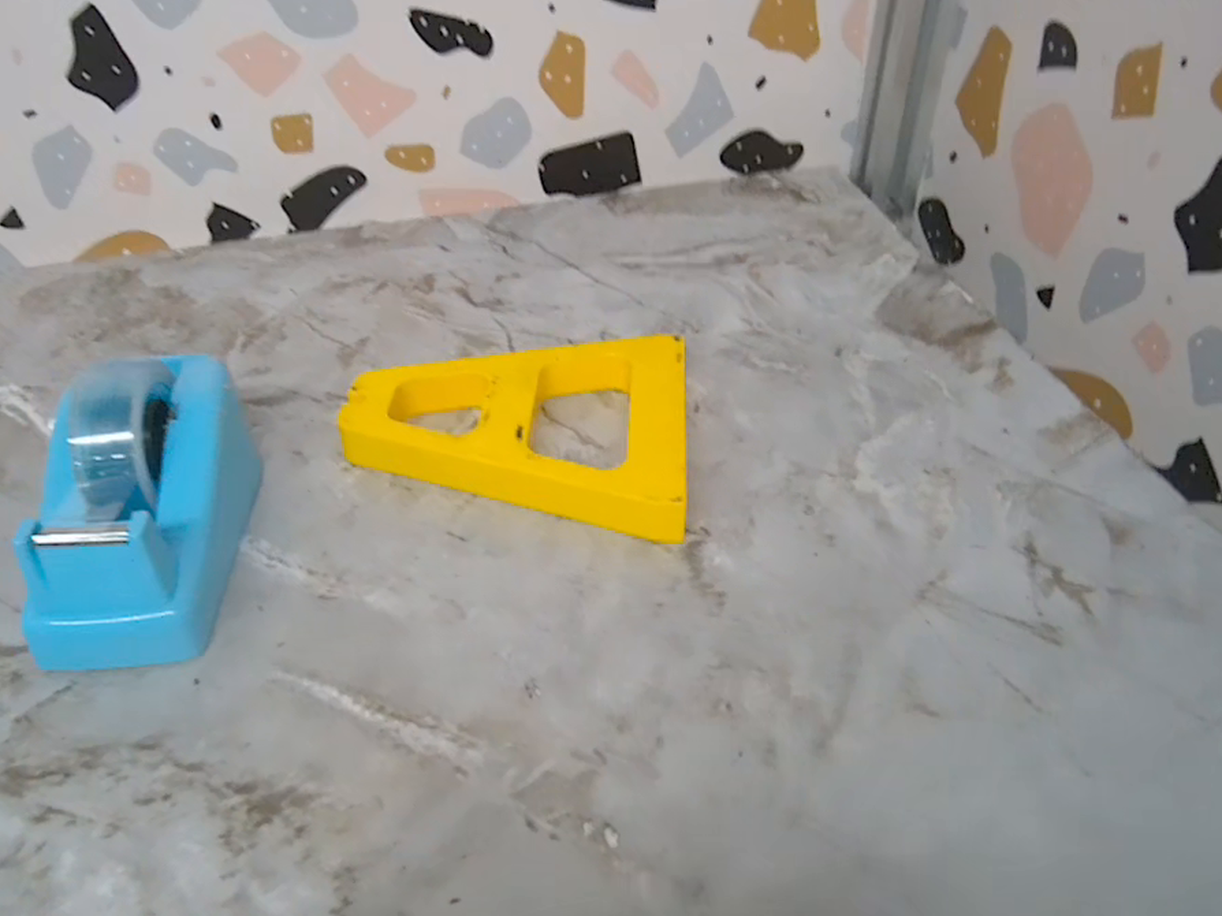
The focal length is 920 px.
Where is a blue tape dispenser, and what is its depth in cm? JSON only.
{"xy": [131, 540], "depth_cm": 24.9}
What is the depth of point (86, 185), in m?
0.476
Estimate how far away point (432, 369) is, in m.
0.351
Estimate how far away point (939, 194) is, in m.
0.508
